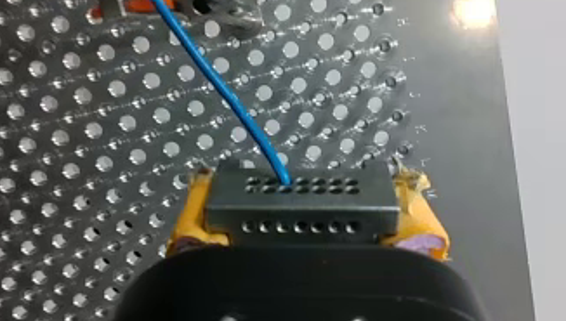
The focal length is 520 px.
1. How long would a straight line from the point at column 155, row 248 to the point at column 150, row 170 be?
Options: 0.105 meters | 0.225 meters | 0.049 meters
0.049 meters
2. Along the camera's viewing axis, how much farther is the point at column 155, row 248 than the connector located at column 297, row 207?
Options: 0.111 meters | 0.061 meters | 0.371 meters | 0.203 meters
0.203 meters
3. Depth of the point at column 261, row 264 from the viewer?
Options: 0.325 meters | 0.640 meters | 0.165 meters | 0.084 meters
0.084 meters
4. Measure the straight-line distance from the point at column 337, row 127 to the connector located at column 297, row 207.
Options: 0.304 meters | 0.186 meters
0.186 meters
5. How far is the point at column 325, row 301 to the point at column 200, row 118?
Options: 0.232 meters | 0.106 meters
0.232 meters
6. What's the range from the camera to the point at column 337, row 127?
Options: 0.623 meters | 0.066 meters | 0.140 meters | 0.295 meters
0.295 meters
